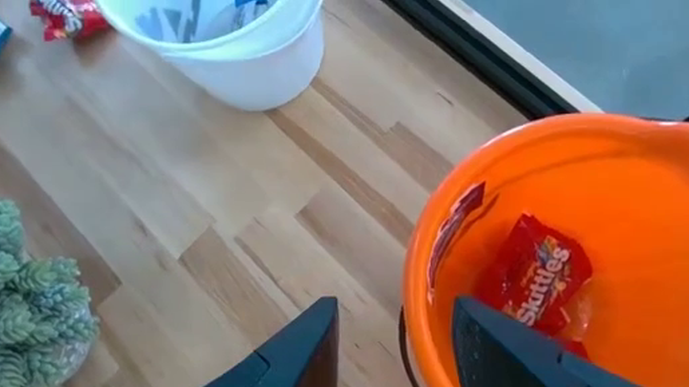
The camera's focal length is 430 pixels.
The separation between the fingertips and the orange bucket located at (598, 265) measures 23.8 centimeters.
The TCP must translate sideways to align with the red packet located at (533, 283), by 10.6 centimeters right.
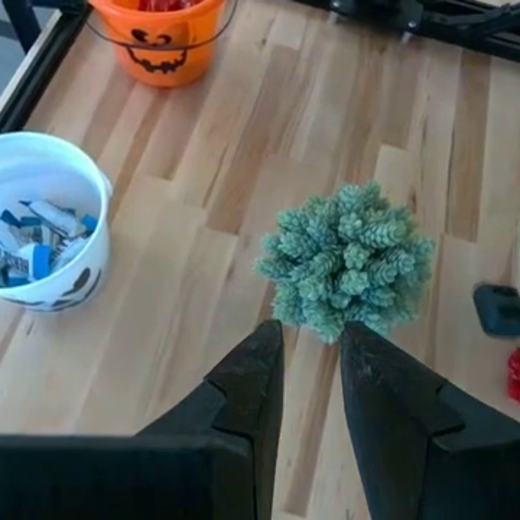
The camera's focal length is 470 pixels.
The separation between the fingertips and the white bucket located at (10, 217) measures 43.6 centimeters.
